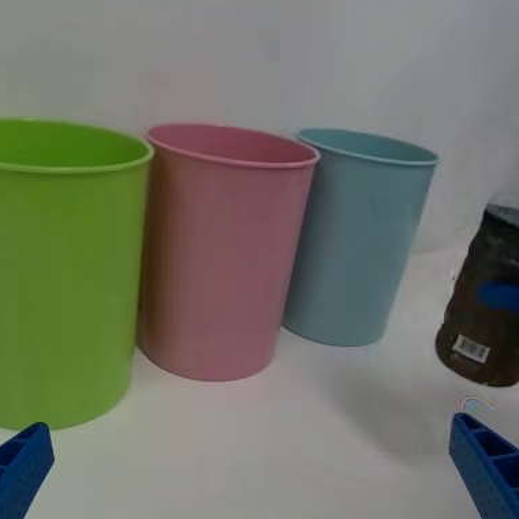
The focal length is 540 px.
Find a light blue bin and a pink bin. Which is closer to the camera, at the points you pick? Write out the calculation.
Light blue bin: pixel (363, 212), depth ≈ 56.0 cm
Pink bin: pixel (223, 230), depth ≈ 45.3 cm
Depths: 45.3 < 56.0
Answer: pink bin
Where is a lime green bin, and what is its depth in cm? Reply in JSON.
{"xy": [40, 254], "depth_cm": 35.7}
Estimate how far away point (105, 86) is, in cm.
50.0
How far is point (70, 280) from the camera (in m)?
0.373
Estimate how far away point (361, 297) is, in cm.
60.5
